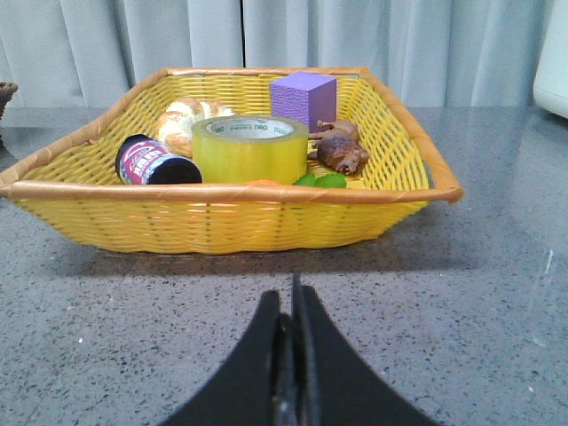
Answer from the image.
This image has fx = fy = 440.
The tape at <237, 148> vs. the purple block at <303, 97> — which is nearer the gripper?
the tape
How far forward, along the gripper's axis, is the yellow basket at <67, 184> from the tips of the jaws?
14.4 centimetres
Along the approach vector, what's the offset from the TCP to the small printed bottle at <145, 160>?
24.1 centimetres
